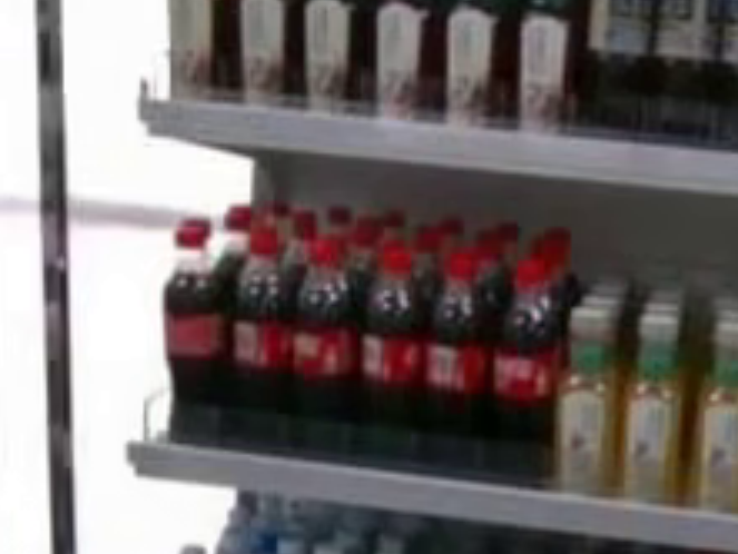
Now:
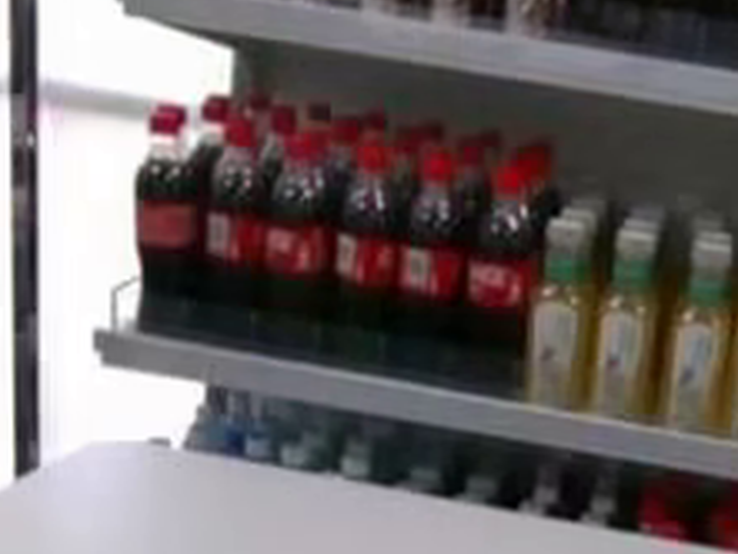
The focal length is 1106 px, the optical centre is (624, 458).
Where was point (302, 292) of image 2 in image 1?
[330, 394]
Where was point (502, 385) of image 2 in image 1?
[533, 476]
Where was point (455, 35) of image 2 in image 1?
[470, 135]
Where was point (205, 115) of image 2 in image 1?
[229, 225]
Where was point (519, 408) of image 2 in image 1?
[550, 498]
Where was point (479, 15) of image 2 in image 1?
[493, 115]
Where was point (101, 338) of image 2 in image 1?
[134, 450]
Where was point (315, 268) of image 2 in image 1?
[343, 370]
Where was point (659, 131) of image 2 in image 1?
[673, 213]
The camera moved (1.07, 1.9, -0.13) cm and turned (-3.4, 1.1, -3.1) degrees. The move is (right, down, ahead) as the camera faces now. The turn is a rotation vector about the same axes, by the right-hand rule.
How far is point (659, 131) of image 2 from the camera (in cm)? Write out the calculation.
Same point in image 1: (673, 213)
Lens distortion: small
Without the rotation = (673, 213) rotated by (3.4, -1.1, 3.1) degrees = (667, 146)
Disparity in y = 146 - 131 = 15 px
Pixels from centre = 146 - 458 = -312 px
Depth = (focal length · move down - pixels from centre · move ahead) / disparity = (1106 · 1.9 - (-312) · (-0.13)) / 15 = (2101.4 - 40.56) / 15 = 2060.84 / 15 = 137.4 cm
